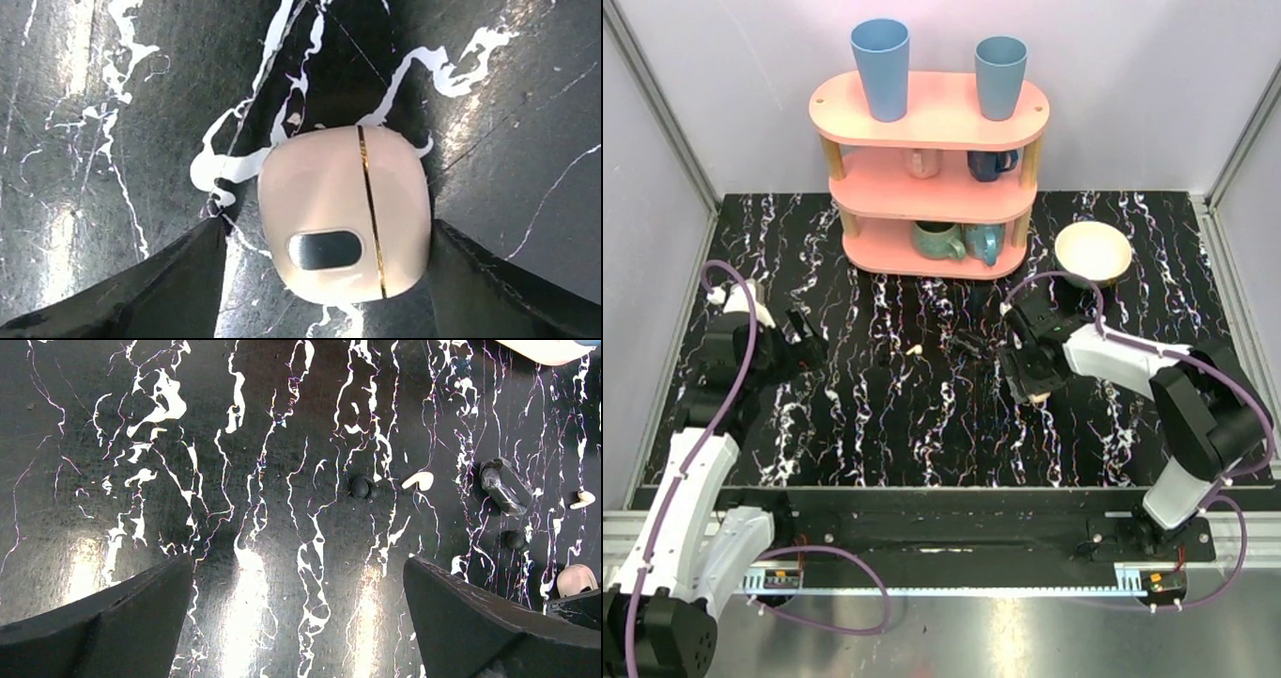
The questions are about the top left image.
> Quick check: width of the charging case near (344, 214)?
4.3 centimeters
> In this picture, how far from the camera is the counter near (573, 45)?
12.5 centimeters
